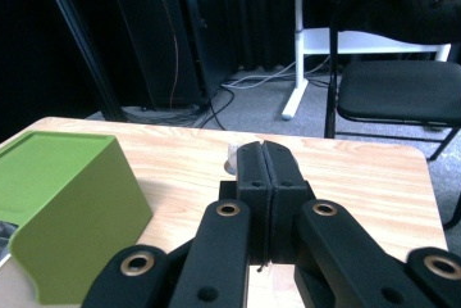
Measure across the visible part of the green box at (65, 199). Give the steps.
Actual size: about 13.2 cm
Endpoints: (9, 249), (121, 151)
Size in pixels = sqrt((121 - 9)^2 + (249 - 151)^2) = 149 px
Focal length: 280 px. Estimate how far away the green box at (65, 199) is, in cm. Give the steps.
Distance = focal length * actual size / size in pixels = 280 * 13.2 / 149 = 24.8 cm
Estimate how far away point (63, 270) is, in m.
0.242
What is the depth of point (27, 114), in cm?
120.0
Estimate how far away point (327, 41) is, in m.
1.577
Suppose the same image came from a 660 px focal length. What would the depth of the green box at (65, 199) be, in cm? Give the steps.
Distance = focal length * actual size / size in pixels = 660 * 13.2 / 149 = 58.5 cm
